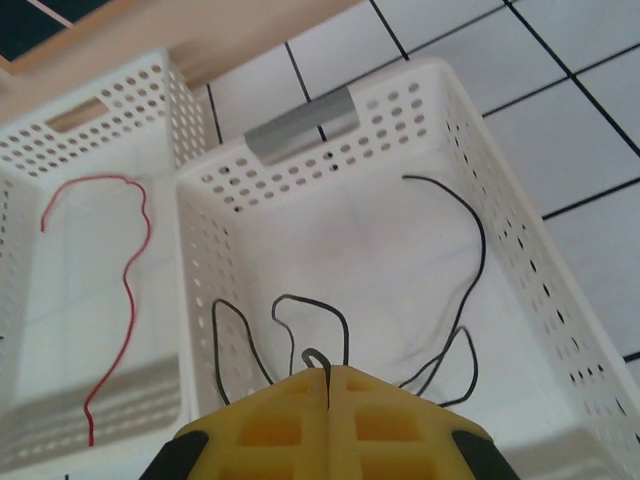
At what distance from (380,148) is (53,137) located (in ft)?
1.146

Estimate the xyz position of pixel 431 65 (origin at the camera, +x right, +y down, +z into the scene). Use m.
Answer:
(0.072, -0.115, 0.253)

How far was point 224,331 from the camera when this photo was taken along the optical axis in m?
0.272

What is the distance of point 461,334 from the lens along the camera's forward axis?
262mm

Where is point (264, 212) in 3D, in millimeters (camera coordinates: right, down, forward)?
(-48, -27, 341)

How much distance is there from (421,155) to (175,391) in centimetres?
27.4

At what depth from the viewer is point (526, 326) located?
0.823ft

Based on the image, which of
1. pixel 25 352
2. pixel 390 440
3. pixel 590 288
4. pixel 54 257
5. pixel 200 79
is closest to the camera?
pixel 390 440

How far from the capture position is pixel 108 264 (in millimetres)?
390

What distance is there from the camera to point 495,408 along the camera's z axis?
0.790ft

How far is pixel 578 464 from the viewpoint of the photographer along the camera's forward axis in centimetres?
21.7

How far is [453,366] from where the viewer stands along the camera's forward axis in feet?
0.843

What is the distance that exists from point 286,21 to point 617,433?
0.444m

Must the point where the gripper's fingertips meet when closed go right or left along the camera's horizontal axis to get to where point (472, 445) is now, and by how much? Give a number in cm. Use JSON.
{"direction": "right", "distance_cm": 2.1}

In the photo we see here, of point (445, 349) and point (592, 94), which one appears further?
point (592, 94)

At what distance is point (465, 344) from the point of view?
10.21 inches

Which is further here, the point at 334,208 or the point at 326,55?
the point at 326,55

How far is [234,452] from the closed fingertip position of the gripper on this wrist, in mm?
37

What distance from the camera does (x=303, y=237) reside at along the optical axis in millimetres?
326

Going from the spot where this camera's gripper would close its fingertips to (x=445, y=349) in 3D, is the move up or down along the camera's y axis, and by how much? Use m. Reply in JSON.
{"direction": "down", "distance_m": 0.035}

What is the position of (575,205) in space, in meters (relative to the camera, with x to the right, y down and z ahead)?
(0.178, -0.027, 0.273)

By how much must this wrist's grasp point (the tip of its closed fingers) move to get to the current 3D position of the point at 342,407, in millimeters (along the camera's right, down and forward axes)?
(2, -5, -22)

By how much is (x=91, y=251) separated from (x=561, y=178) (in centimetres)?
43.1

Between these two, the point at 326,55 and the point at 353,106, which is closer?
the point at 353,106

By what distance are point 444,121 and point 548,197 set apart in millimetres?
92

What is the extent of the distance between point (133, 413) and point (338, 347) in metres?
0.182

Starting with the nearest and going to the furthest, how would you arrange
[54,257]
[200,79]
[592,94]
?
1. [592,94]
2. [54,257]
3. [200,79]
